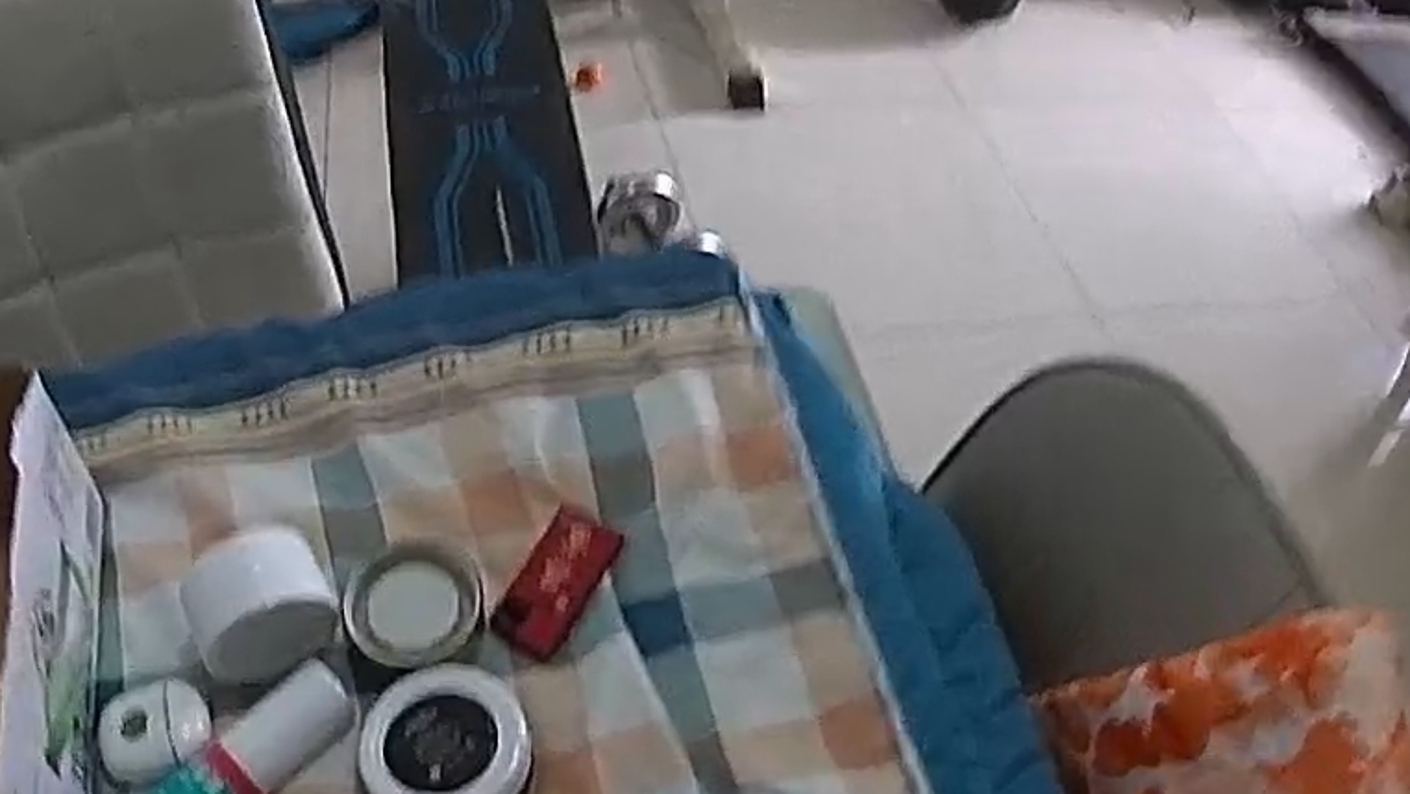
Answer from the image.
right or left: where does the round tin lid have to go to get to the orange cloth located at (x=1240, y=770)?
right
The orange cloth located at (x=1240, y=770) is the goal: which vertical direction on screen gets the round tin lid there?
down
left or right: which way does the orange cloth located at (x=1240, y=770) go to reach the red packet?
left
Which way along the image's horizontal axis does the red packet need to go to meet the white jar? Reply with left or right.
left
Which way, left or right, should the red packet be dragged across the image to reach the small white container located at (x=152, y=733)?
left
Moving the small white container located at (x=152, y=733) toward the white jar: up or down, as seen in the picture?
up
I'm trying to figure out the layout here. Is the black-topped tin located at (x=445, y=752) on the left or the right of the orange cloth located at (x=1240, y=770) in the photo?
left
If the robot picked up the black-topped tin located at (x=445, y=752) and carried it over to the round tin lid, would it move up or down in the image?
up
